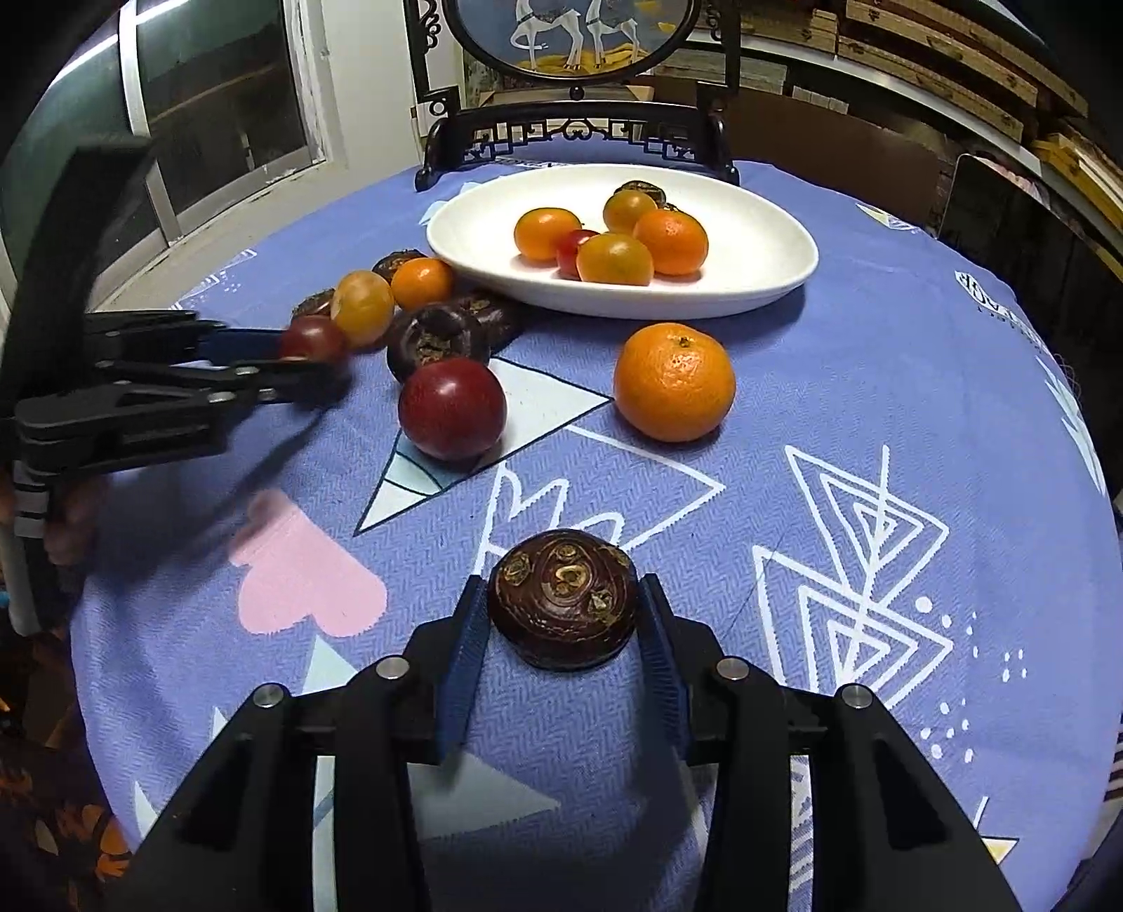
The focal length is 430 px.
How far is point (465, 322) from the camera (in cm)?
16.5
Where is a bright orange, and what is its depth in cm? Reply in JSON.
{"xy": [672, 381], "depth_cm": 13.7}
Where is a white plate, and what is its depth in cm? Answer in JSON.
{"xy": [762, 255], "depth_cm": 24.3}
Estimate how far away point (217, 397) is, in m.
0.10
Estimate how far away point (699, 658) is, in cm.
8.1
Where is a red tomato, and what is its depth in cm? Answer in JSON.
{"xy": [567, 248], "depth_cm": 20.9}
